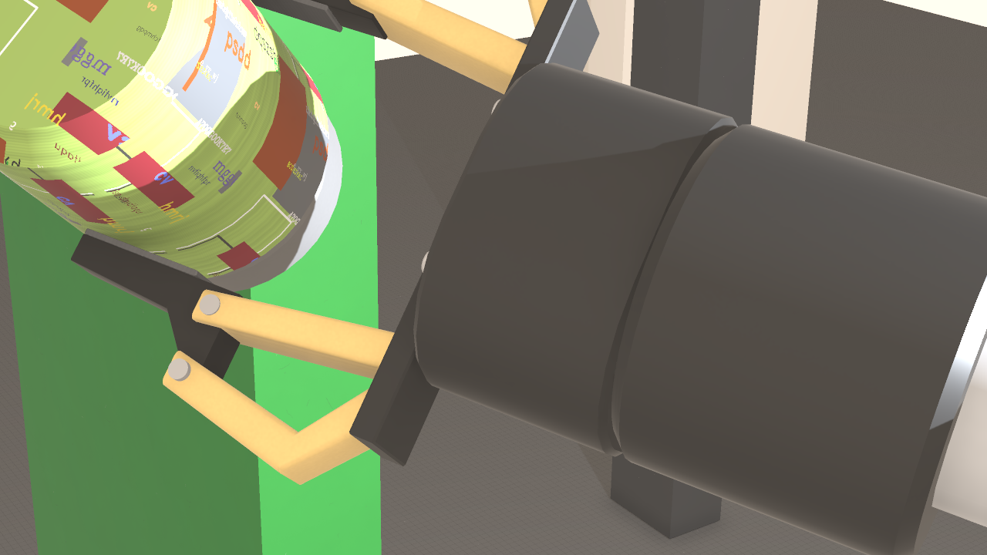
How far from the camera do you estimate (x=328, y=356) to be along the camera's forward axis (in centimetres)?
33.8

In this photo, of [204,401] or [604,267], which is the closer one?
[604,267]

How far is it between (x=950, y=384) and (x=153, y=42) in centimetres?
16.4

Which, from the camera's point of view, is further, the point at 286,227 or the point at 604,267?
the point at 286,227

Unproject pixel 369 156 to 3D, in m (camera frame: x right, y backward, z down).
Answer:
(-0.092, -1.225, -0.090)

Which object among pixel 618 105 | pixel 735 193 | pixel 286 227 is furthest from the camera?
pixel 286 227

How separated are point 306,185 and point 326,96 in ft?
2.668

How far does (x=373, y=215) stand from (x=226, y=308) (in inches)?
35.52

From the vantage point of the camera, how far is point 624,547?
2558mm

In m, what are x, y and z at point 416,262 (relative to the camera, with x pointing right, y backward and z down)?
(-0.172, -3.646, -0.033)

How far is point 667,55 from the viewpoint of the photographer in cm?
234.0

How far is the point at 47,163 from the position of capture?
32.5 cm

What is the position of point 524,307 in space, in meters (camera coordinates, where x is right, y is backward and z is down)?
(0.006, -0.309, 0.006)

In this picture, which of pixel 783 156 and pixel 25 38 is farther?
pixel 25 38

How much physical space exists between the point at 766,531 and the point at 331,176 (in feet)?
7.539

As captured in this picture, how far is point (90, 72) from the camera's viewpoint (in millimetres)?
323

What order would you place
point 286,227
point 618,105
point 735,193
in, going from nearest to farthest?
point 735,193 < point 618,105 < point 286,227

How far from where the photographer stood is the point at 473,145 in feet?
14.557

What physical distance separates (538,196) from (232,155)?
0.075 m

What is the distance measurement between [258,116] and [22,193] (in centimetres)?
132.5

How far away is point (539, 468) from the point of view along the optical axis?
2.789m

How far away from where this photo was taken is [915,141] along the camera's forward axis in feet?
14.855

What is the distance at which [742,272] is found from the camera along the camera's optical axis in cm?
29.2
